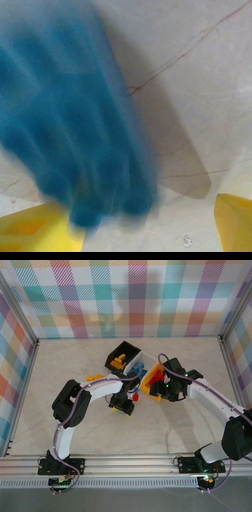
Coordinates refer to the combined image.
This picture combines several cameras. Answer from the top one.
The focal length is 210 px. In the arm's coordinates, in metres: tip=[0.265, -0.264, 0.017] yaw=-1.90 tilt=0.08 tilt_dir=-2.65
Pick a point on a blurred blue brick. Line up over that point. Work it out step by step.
Blurred blue brick: pixel (63, 121)
Going straight down, the gripper lands at: (151, 204)
Offset right in the image ~ -0.030 m
Offset up in the image ~ 0.044 m
Image right, in the arm's axes = (cos(yaw), sin(yaw)) = (cos(-1.90), sin(-1.90)) = (-0.323, -0.946)
Image up, in the arm's axes = (-sin(yaw), cos(yaw)) = (0.946, -0.323)
Move = offset right * image right + offset up * image up = -0.030 * (-0.323, -0.946) + 0.044 * (0.946, -0.323) = (0.051, 0.014) m
Target = tip + move = (0.265, -0.264) + (0.051, 0.014) = (0.316, -0.250) m
Distance to move = sqrt(0.051**2 + 0.014**2) = 0.053 m
Lined up to begin with (within 0.02 m)? 0.053 >= 0.02, so no
